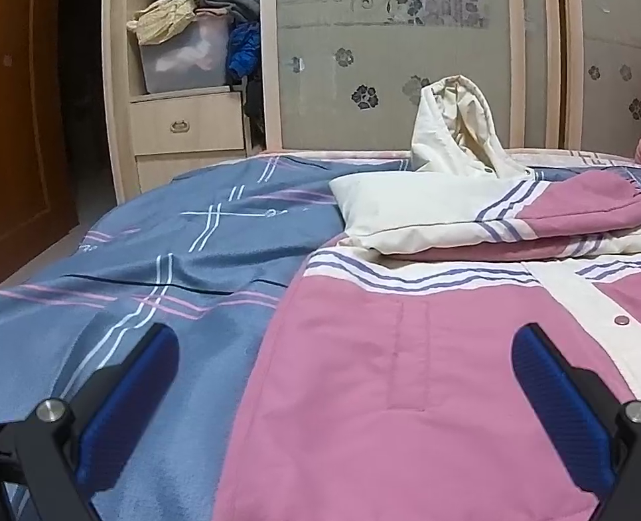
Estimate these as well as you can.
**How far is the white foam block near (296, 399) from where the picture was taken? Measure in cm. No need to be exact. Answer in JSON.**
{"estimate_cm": null}

**Find the depth of the surface at (229, 402). Measure in cm. No need to be exact. Answer in JSON.**
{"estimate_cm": 24}

